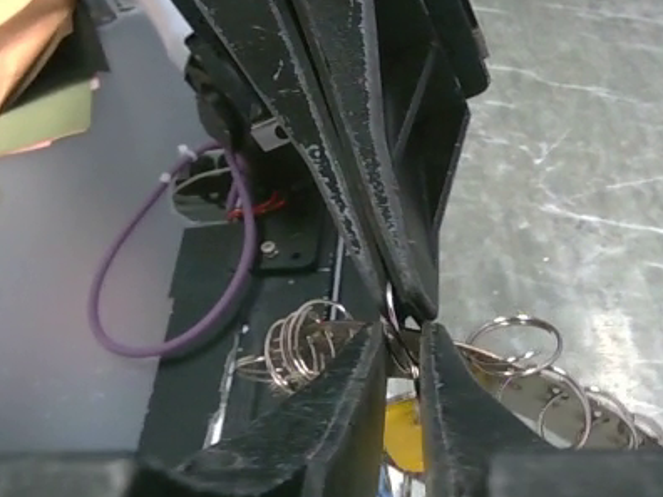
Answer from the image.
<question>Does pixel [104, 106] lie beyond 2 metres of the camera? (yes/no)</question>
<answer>No.</answer>
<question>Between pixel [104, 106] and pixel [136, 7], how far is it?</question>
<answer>Looks like 0.16 metres.</answer>
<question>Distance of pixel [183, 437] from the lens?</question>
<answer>Maybe 0.45 metres.</answer>
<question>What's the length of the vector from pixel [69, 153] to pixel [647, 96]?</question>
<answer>It comes to 0.52 metres.</answer>
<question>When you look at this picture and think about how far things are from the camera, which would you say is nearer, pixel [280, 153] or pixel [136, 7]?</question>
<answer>Pixel [280, 153], it seems.</answer>
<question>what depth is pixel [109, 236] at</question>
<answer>That's 0.57 metres.</answer>
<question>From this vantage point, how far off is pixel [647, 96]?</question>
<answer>About 0.52 metres from the camera.</answer>
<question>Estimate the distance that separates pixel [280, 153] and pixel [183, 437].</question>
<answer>It comes to 0.21 metres.</answer>
